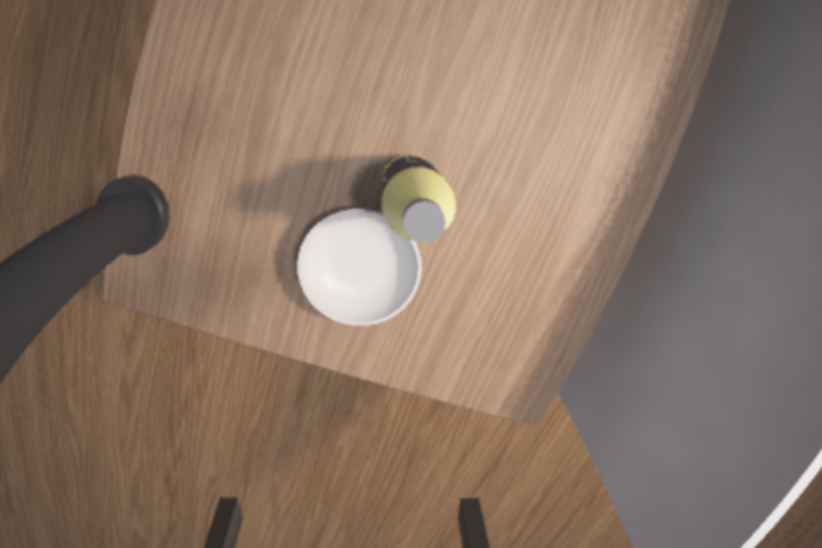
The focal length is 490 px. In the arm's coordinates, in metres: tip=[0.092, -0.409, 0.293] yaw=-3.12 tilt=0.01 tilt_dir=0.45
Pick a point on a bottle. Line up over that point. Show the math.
Bottle: pixel (412, 188)
Where the gripper would land: (369, 214)
Gap right in the picture: about 0.035 m
Gap up in the picture: about 0.048 m
Picture right, in the arm's axes = (cos(yaw), sin(yaw)) = (cos(-3.12), sin(-3.12)) = (-1.000, -0.022)
Picture up, in the arm's axes = (-sin(yaw), cos(yaw)) = (0.022, -1.000)
Move = gap right * picture right + gap up * picture up = 0.035 * (-1.000, -0.022) + 0.048 * (0.022, -1.000) = (-0.034, -0.049) m
Target = tip + move = (0.092, -0.409) + (-0.034, -0.049) = (0.058, -0.458) m
Distance to move = sqrt((-0.034)^2 + (-0.049)^2) = 0.060 m
Lined up to begin with (within 0.02 m)? 0.060 >= 0.02, so no
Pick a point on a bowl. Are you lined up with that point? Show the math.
Bowl: pixel (359, 267)
Where the gripper would land: (369, 214)
Gap right in the picture: about -0.012 m
Gap up in the picture: about -0.062 m
Picture right, in the arm's axes = (cos(yaw), sin(yaw)) = (cos(-3.12), sin(-3.12)) = (-1.000, -0.022)
Picture up, in the arm's axes = (-sin(yaw), cos(yaw)) = (0.022, -1.000)
Move = gap right * picture right + gap up * picture up = -0.012 * (-1.000, -0.022) + (-0.062) * (0.022, -1.000) = (0.011, 0.062) m
Target = tip + move = (0.092, -0.409) + (0.011, 0.062) = (0.103, -0.347) m
Distance to move = sqrt(0.011^2 + 0.062^2) = 0.063 m
Lined up (within 0.02 m)? 0.063 >= 0.02, so no
